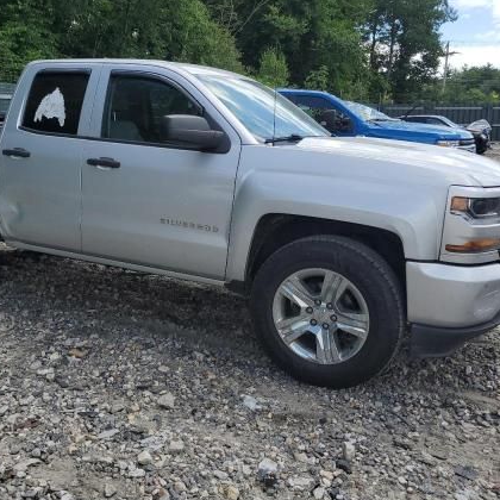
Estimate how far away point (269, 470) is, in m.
3.00
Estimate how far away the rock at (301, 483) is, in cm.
291.6
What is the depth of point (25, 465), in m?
2.98
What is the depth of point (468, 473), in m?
3.04
